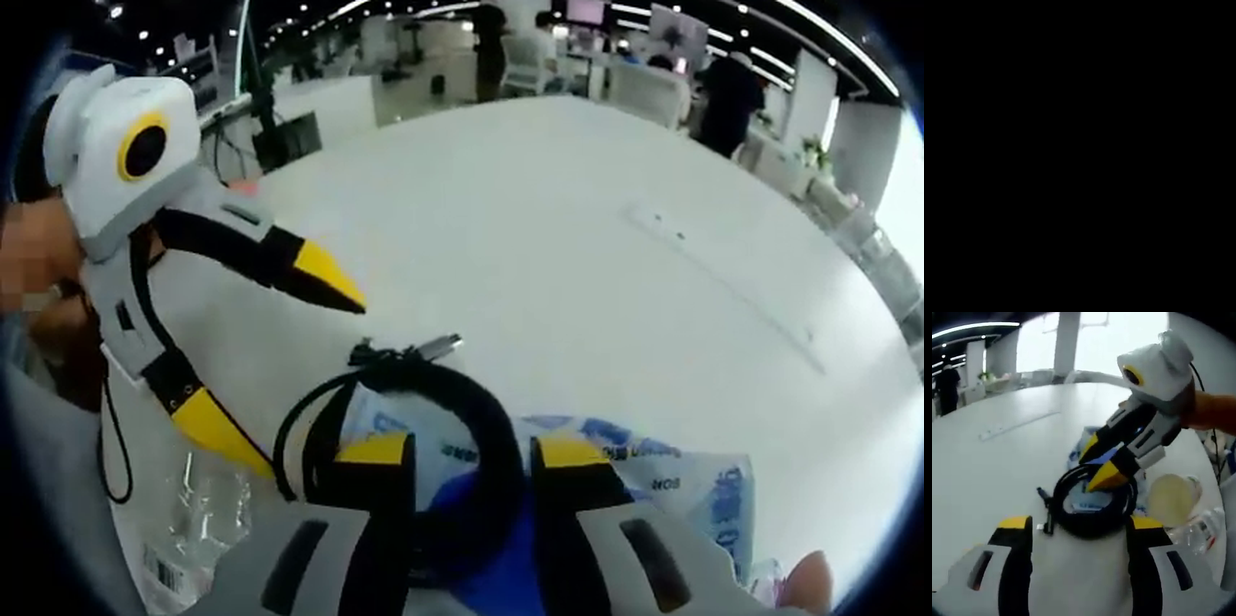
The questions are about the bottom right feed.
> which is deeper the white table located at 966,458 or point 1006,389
point 1006,389
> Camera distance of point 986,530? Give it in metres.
0.115 m
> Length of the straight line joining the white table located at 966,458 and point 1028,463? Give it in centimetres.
15.4 cm
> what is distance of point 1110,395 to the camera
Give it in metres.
0.863 m
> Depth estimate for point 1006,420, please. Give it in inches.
13.9 in
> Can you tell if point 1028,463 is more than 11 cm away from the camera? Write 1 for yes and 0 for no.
1
